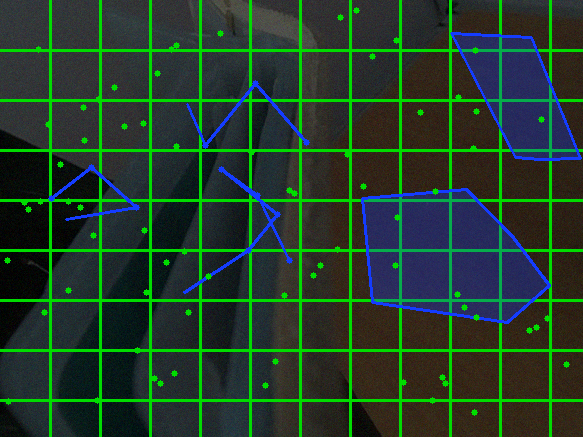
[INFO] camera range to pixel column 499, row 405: 14.9 in
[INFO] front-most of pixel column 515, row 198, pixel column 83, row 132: pixel column 515, row 198
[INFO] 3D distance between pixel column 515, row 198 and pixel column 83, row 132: 19.5 in
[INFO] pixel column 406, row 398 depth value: 16.5 in
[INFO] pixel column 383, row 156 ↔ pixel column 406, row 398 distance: 12.4 in
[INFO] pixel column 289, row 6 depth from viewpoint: 25.9 in
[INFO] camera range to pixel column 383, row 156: 24.6 in
